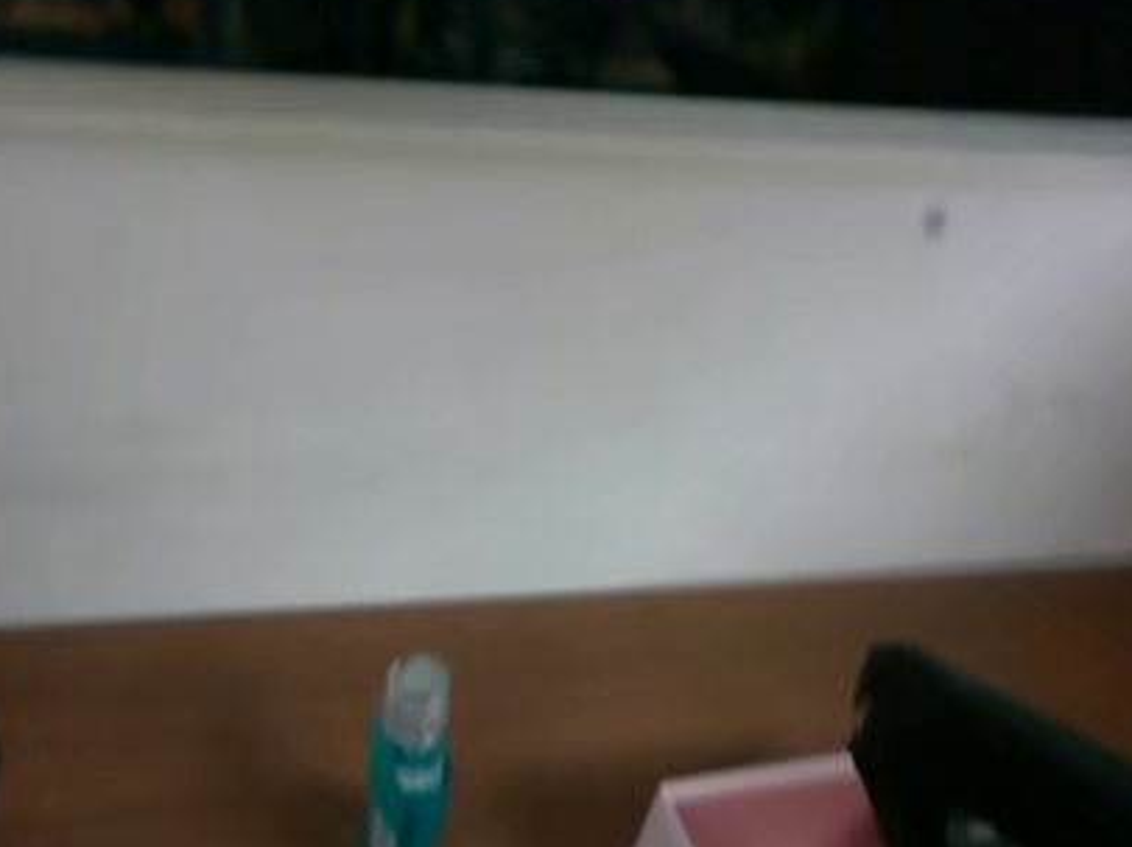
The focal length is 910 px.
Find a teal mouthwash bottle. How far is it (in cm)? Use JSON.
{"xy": [409, 761], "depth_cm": 43.5}
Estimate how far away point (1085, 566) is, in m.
0.835
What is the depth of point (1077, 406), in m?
0.740
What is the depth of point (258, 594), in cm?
69.4
